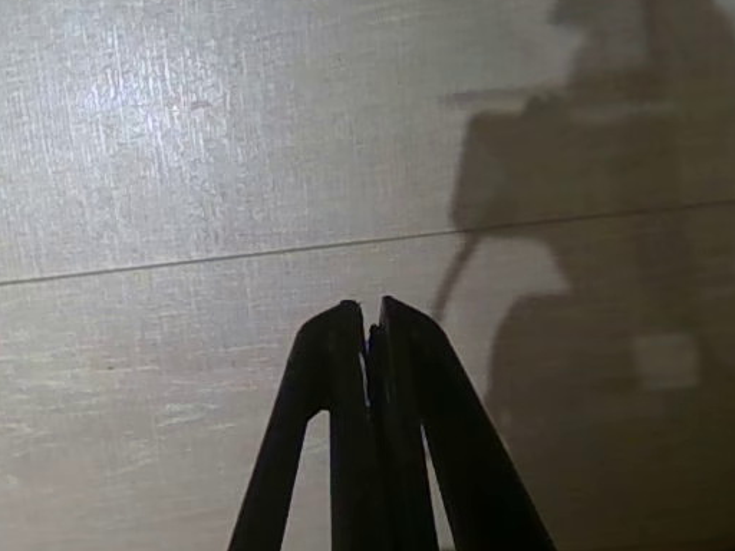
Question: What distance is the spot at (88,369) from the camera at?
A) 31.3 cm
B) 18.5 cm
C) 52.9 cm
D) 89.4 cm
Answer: C

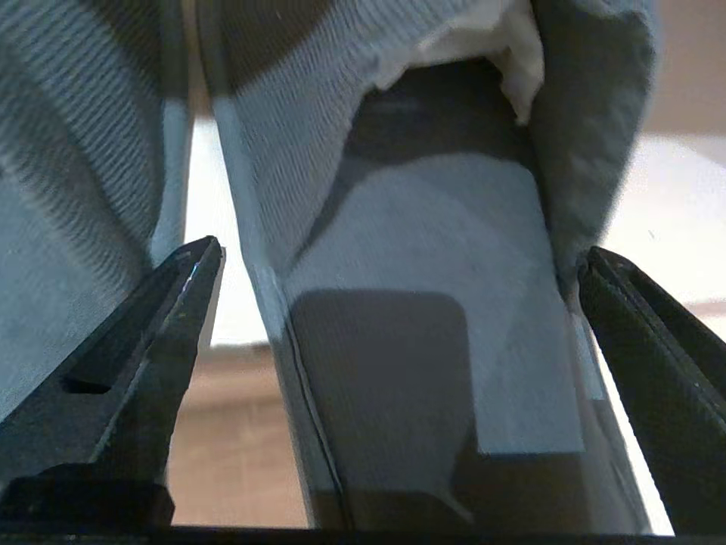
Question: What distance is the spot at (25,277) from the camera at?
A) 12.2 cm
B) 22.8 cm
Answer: A

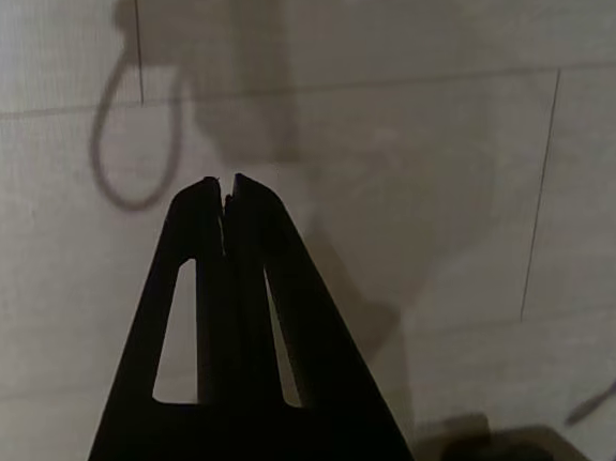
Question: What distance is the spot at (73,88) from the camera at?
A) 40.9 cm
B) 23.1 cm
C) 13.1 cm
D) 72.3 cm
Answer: A

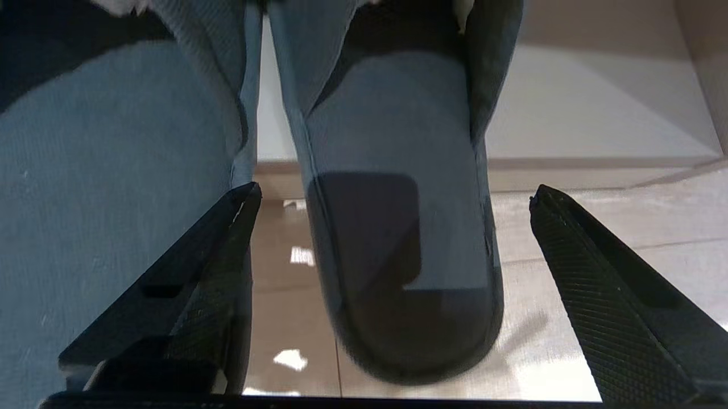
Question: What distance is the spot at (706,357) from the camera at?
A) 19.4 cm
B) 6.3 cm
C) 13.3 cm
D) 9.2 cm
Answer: B

